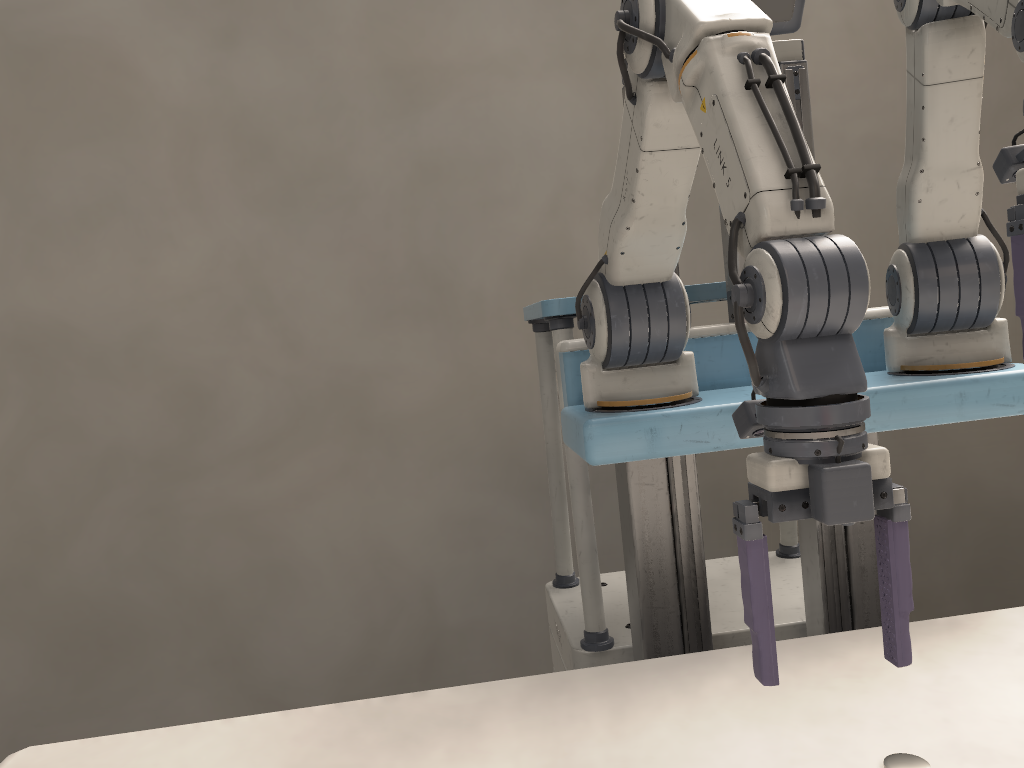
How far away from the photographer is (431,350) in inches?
86.94

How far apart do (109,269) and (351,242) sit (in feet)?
2.10

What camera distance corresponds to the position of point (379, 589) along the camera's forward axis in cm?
223.2

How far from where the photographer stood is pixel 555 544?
149.0 centimetres

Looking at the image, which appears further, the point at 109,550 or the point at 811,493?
the point at 109,550

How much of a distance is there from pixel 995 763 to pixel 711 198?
188.9 cm

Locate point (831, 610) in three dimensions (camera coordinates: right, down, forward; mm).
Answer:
(442, 314, 1104)

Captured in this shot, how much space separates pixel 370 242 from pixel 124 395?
2.547ft

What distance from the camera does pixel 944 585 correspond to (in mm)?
2384

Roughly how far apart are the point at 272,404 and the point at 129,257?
0.54 m

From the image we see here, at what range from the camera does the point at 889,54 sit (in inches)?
89.74

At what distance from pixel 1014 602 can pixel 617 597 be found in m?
1.69

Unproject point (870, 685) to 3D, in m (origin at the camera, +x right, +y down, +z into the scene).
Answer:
(0.307, 0.258, 0.684)

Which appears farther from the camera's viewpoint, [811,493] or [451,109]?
[451,109]

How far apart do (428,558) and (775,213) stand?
1.88m

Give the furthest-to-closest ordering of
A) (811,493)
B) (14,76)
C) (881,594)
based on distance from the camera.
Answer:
(14,76) → (881,594) → (811,493)

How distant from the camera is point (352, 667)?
2237 millimetres

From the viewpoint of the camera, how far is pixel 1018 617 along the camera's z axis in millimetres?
790

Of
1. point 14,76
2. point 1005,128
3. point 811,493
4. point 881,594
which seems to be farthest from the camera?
point 1005,128

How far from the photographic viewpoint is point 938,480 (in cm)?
236.4

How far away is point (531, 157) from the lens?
2204mm

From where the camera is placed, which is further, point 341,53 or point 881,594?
point 341,53

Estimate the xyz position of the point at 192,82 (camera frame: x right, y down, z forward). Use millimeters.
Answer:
(-846, -799, 2113)
